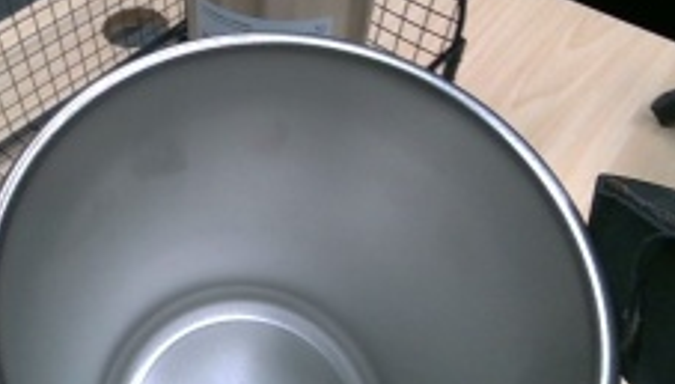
Q: Which is closer: the spot at pixel [379, 322], the spot at pixel [578, 129]?
(1) the spot at pixel [379, 322] (2) the spot at pixel [578, 129]
A: 1
Q: Report the depth value at the spot at pixel [304, 382].
(1) 58 mm (2) 83 mm (3) 117 mm (4) 41 mm
A: 3
Q: Tell me the distance from the viewpoint to the spot at pixel [542, 61].
(1) 496 mm (2) 756 mm
A: 1
Q: Can you tell how far the spot at pixel [218, 25] is from the camera?
(1) 166 mm (2) 267 mm
A: 2
Q: Work out how far the spot at pixel [245, 290] is from the camera's viewpoint.
(1) 542 mm (2) 121 mm (3) 256 mm
A: 2
Q: depth from camera for the spot at pixel [212, 269]
(1) 117 mm (2) 339 mm (3) 199 mm
A: 1
Q: Distance, the spot at pixel [212, 269] to the spot at pixel [218, 25]?
(1) 174 mm (2) 118 mm
A: 1
Q: how far is the spot at pixel [578, 129] from the spot at pixel [304, 382] in real life
(1) 384 mm (2) 718 mm
A: 1
